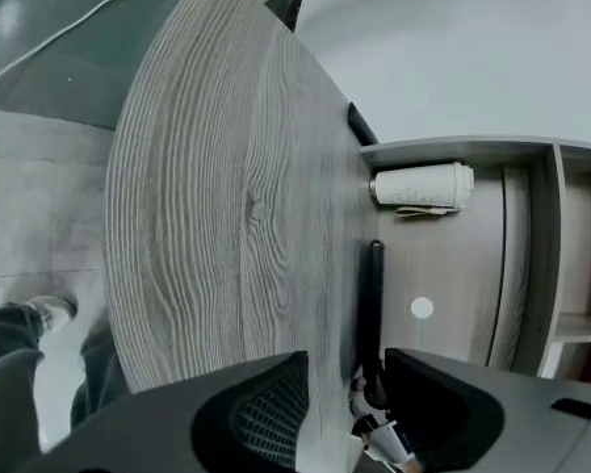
Compared with the keyboard at (x=371, y=308), is point (x=314, y=277) farther from the camera? no
Compared with point (x=229, y=168), is point (x=273, y=333) farther from the camera? yes
Compared with point (x=238, y=313), is point (x=339, y=347) farther from the camera? yes
